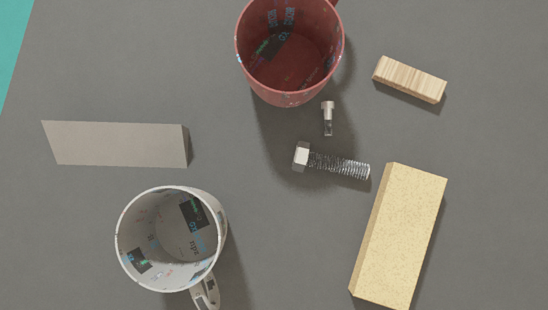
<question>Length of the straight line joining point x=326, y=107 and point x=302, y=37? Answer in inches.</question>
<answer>3</answer>
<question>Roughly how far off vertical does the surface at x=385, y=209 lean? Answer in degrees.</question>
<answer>90</answer>
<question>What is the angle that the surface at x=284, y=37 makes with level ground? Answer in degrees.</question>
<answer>0</answer>
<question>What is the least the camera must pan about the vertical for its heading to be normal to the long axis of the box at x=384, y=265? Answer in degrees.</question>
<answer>72</answer>
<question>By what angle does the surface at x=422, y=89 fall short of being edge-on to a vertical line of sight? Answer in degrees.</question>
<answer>89</answer>
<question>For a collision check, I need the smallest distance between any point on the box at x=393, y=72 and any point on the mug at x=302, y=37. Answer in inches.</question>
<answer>2</answer>
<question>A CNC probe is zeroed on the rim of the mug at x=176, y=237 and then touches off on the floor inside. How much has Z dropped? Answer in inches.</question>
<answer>3</answer>
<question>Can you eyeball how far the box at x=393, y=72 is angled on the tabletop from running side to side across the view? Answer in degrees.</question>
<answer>23</answer>
